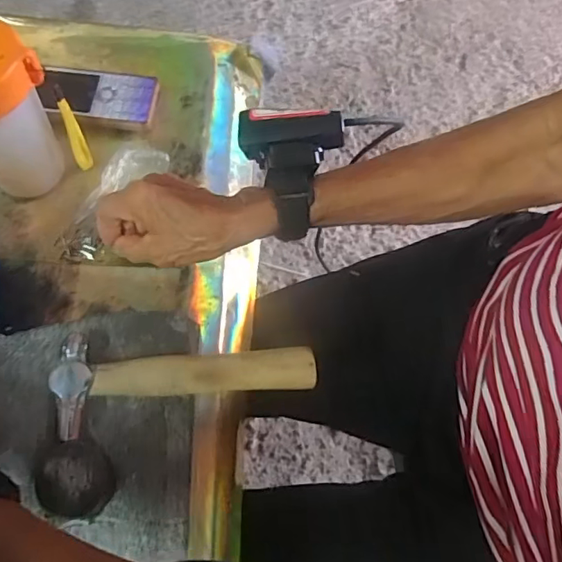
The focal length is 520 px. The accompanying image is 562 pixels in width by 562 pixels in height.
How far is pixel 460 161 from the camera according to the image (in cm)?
33.0

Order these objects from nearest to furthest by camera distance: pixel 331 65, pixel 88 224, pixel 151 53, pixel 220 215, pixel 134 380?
pixel 134 380
pixel 220 215
pixel 88 224
pixel 151 53
pixel 331 65

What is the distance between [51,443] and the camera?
0.883 feet

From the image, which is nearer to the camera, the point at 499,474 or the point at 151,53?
the point at 499,474

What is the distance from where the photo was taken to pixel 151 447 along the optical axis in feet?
0.969

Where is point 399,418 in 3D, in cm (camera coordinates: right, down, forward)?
(9.7, 11.5, 45.0)

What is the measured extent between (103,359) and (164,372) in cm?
4.3

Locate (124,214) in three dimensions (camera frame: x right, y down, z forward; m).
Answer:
(-0.111, -0.047, 0.352)

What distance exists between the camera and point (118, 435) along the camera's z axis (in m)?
0.296

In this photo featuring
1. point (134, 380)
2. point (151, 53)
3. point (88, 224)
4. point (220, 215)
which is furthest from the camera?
point (151, 53)

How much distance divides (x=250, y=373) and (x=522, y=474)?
0.153 meters

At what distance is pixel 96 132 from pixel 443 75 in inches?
39.92

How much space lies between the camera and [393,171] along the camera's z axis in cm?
34.0

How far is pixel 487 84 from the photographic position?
4.011 ft

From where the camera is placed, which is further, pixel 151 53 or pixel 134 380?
pixel 151 53

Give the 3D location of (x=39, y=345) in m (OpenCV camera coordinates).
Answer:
(-0.152, 0.041, 0.311)

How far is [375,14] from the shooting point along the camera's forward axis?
4.257ft

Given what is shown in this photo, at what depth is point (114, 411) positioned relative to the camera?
301mm

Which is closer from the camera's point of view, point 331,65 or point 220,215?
point 220,215

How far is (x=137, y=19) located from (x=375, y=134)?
655 mm

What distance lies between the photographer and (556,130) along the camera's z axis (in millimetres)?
305

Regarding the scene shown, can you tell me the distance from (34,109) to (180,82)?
152mm

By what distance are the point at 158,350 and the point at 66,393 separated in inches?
2.40
